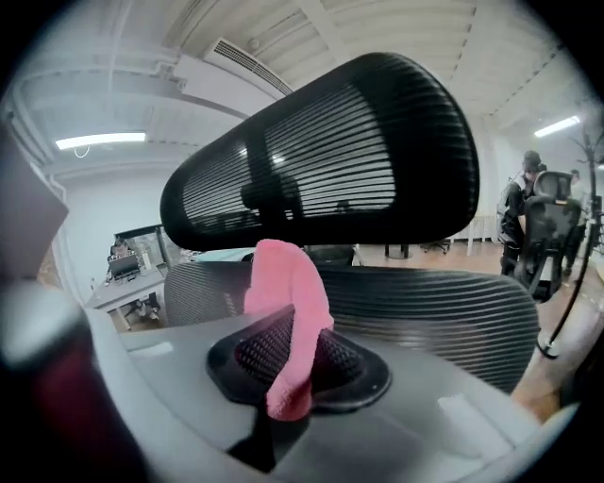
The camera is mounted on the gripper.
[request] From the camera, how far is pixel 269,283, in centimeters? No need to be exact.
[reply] approximately 11 centimeters
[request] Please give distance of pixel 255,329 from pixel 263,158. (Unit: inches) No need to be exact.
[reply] approximately 6 inches
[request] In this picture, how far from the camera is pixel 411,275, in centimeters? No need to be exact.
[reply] approximately 8 centimeters
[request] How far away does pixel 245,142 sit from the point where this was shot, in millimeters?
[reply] approximately 136 millimeters
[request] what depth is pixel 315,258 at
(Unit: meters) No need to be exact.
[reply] approximately 1.48 meters
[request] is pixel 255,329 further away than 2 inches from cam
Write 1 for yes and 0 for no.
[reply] 1
